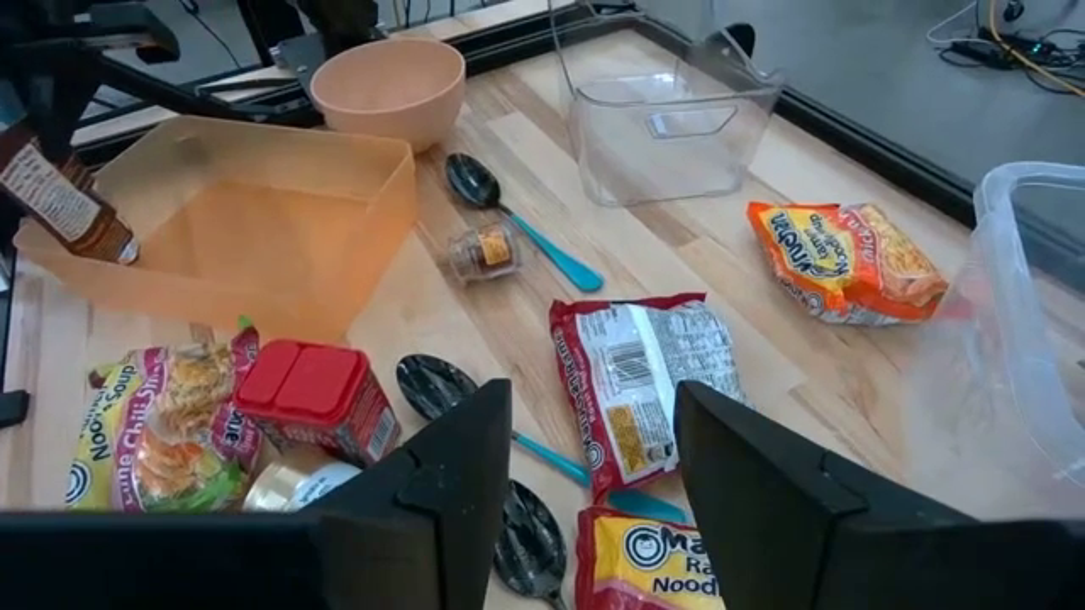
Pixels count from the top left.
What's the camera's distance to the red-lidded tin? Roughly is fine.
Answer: About 11 inches from the camera.
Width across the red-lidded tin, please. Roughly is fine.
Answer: Something like 2 inches.
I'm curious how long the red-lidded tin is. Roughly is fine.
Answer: Looks like 3 inches.
